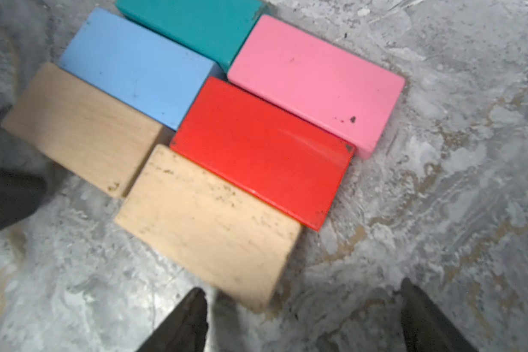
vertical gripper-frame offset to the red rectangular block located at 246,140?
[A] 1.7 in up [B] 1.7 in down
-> A
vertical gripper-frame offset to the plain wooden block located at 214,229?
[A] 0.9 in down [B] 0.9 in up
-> B
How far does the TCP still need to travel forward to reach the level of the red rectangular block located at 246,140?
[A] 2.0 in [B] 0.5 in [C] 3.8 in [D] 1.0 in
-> D
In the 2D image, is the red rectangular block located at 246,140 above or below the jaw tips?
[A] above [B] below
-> A
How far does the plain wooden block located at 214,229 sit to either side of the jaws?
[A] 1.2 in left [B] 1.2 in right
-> A
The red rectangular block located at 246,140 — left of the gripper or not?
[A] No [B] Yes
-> B
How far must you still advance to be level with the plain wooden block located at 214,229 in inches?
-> 0.3 in
